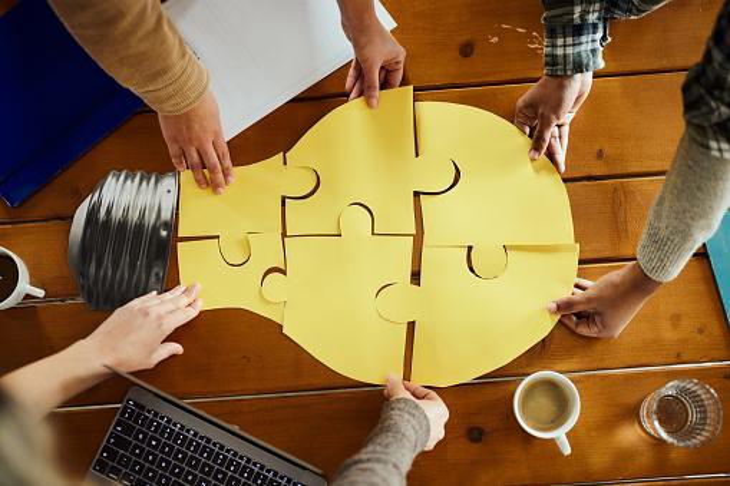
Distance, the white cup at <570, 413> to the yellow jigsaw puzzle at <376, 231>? Approx. 33 cm
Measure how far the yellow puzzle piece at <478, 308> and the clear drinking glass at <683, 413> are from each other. Approx. 28 cm
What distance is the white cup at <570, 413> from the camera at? Approx. 119 cm
